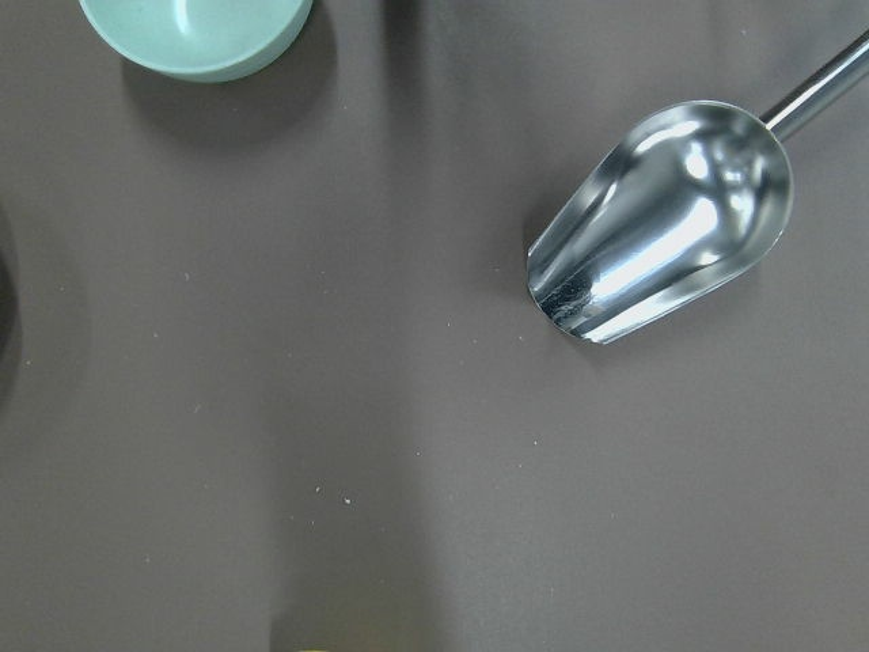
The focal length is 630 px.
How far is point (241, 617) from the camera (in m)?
0.383
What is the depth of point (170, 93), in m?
0.391
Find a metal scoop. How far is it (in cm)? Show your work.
Location: (664, 223)
Opposite edges: (668, 107), (755, 263)
Apparent span = sqrt((755 - 668)^2 + (263 - 107)^2) = 179 px
Physical span ≈ 9.6 cm
Distance from the camera = focal length * physical span / apparent span = 630 * 9.6 / 179 = 33.8 cm
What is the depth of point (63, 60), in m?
0.395
